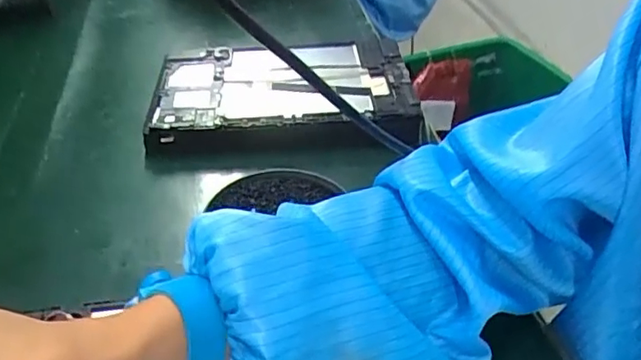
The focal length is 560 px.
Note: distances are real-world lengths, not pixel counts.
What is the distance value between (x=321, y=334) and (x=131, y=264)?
201mm

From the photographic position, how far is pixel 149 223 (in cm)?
42.5

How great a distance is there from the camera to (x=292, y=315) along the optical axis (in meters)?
0.230

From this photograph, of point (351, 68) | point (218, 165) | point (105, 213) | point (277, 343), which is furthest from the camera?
point (351, 68)

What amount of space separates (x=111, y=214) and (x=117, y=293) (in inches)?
3.43

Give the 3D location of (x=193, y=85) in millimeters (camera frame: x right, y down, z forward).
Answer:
(-122, -92, 542)

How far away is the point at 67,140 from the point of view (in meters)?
0.497

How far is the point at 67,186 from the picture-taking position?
454 millimetres

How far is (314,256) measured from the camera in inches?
9.56

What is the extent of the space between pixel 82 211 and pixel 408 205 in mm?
265

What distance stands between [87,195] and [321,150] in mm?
194

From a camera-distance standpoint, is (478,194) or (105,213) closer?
(478,194)

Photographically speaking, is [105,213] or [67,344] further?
[105,213]

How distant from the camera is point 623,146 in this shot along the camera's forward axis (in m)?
0.253

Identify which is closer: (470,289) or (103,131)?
(470,289)

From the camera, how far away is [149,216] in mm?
432

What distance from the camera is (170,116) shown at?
48.4 cm

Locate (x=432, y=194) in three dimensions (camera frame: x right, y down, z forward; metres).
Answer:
(0.058, 0.007, 0.291)

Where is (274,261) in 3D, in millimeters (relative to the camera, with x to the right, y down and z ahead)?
(-19, 34, 234)

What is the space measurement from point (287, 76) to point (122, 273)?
0.788 feet

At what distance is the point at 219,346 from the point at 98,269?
18.6cm

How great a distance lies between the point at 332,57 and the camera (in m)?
0.537

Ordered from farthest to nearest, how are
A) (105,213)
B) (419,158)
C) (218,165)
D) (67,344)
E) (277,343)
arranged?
(218,165), (105,213), (419,158), (277,343), (67,344)
